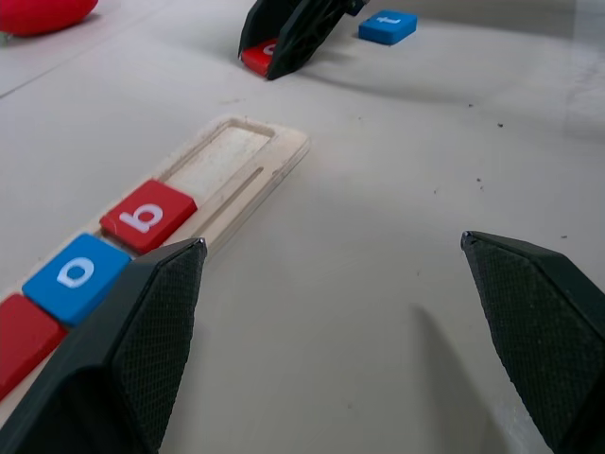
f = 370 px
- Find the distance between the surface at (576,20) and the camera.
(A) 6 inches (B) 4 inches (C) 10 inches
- (C) 10 inches
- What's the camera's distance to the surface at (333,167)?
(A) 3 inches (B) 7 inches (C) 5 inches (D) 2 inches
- (B) 7 inches
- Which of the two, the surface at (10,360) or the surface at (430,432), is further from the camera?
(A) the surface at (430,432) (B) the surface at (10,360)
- (B) the surface at (10,360)
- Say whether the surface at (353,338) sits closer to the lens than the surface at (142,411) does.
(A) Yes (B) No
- (B) No
